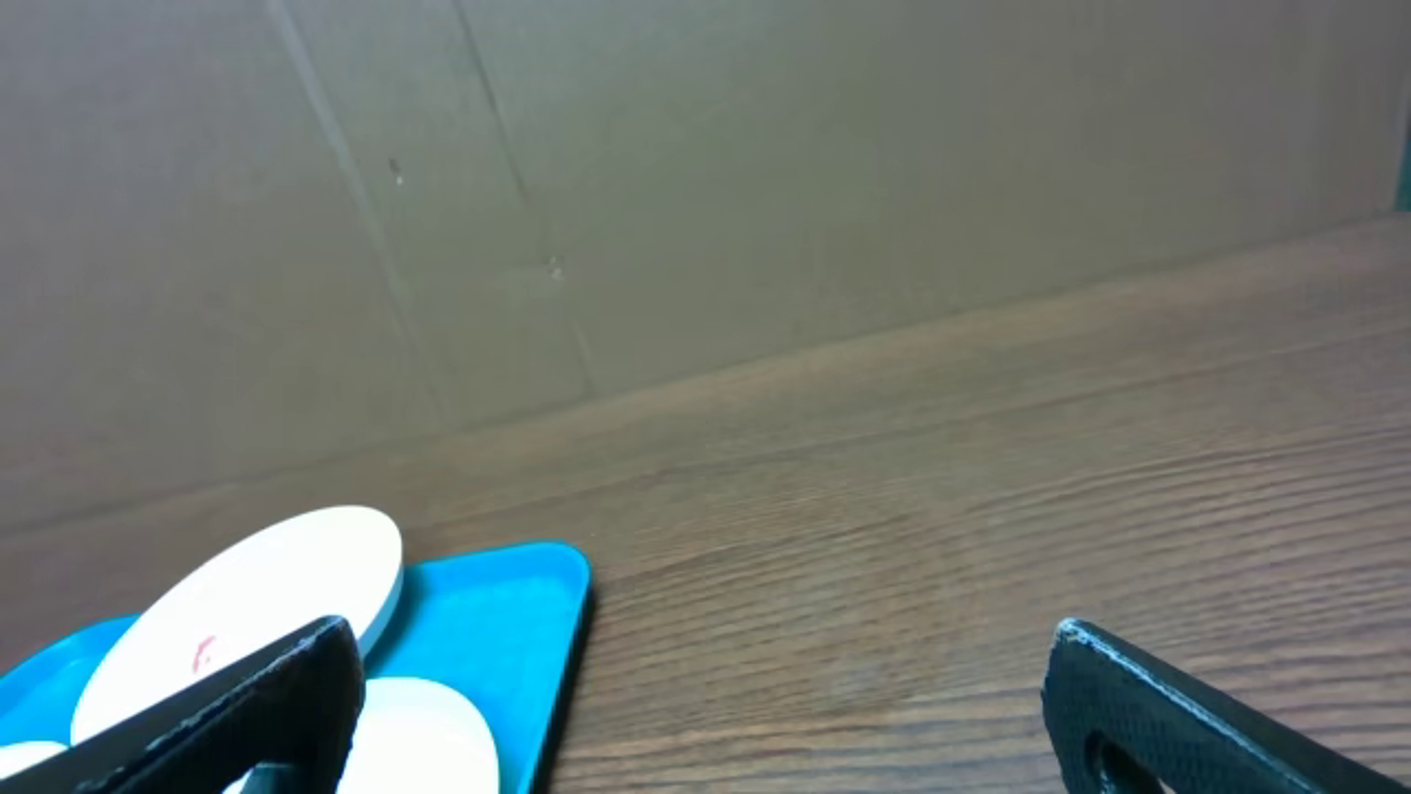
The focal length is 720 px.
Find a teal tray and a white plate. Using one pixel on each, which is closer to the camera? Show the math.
Teal tray: pixel (481, 636), depth ≈ 39.4 cm
White plate: pixel (311, 570), depth ≈ 46.8 cm
Compare the depths: 39.4 < 46.8
Closer to the camera: teal tray
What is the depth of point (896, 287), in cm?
59.8
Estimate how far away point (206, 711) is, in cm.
6.7
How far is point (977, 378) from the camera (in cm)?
49.2
